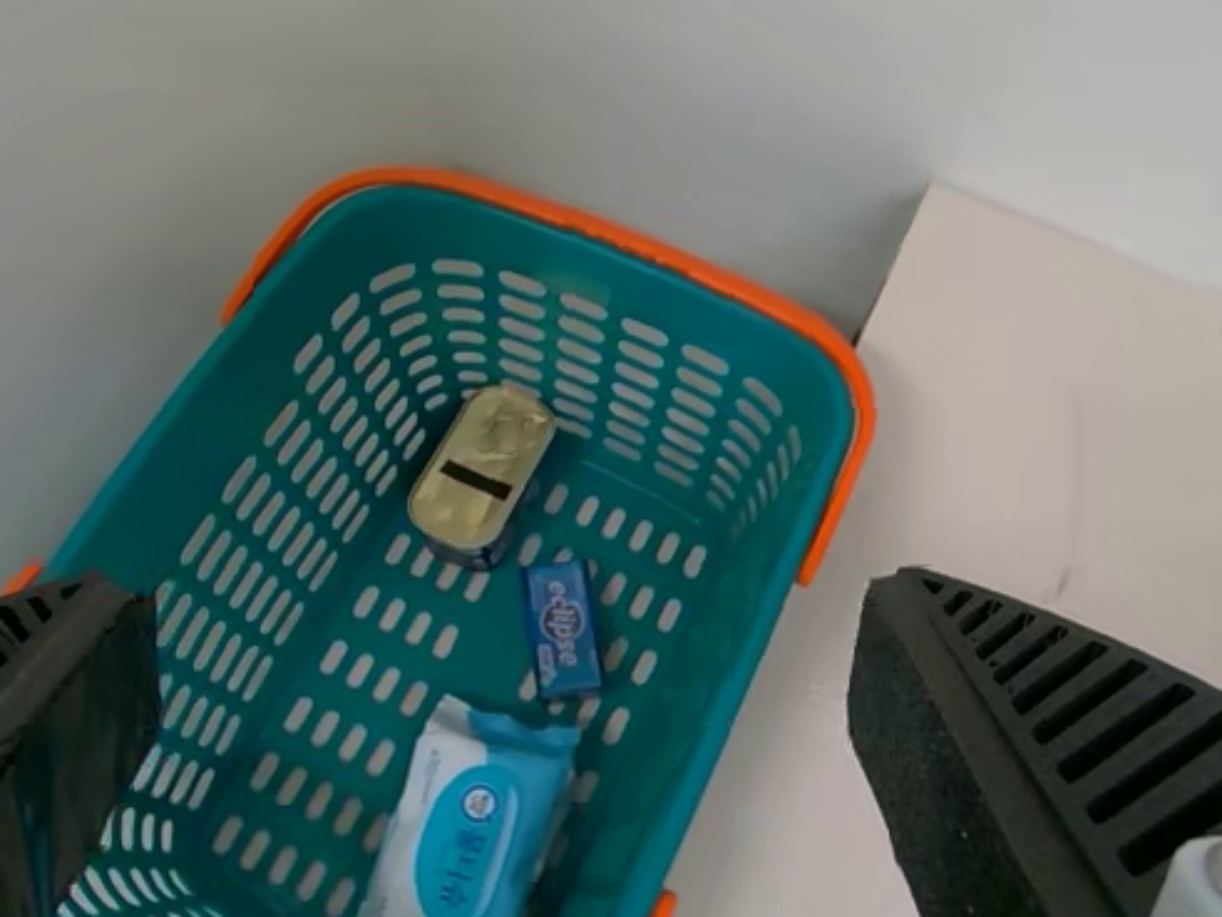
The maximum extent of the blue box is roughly 7.6 centimetres.
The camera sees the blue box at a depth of 54.3 centimetres.
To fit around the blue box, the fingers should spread 3.5 centimetres.
